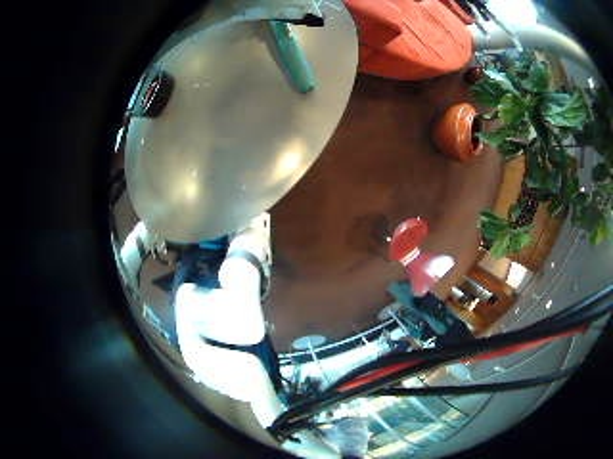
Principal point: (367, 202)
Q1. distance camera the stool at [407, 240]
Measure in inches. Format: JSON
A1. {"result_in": 48.5}

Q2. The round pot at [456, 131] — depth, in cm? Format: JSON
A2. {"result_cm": 114.6}

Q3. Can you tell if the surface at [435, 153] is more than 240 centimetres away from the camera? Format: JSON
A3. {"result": false}

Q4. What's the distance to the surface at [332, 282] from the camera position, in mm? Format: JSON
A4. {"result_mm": 1494}

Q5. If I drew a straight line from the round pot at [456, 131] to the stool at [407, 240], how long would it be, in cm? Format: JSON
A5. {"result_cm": 113.8}

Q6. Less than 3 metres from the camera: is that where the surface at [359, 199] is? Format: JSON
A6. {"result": true}

